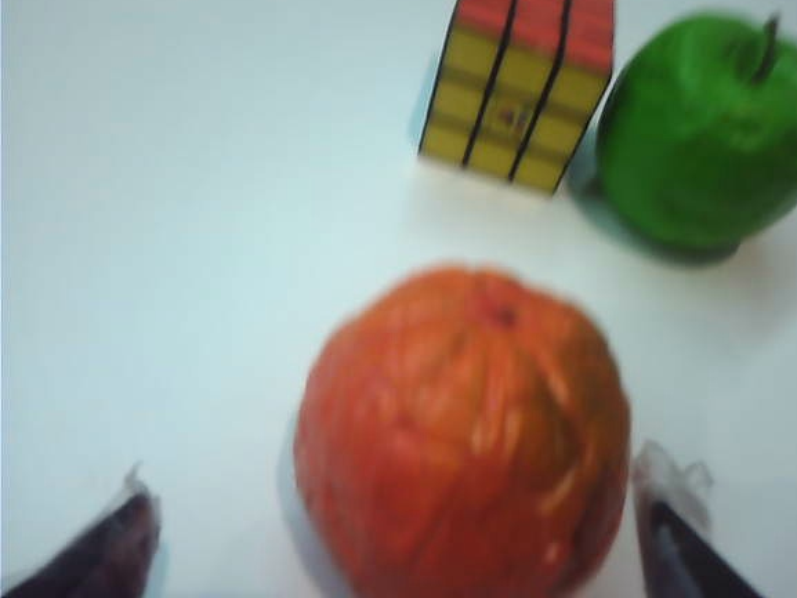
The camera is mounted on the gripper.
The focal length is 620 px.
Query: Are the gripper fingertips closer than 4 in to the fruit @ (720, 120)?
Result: No
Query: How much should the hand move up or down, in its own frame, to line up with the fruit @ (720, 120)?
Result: Up: 1.0 in
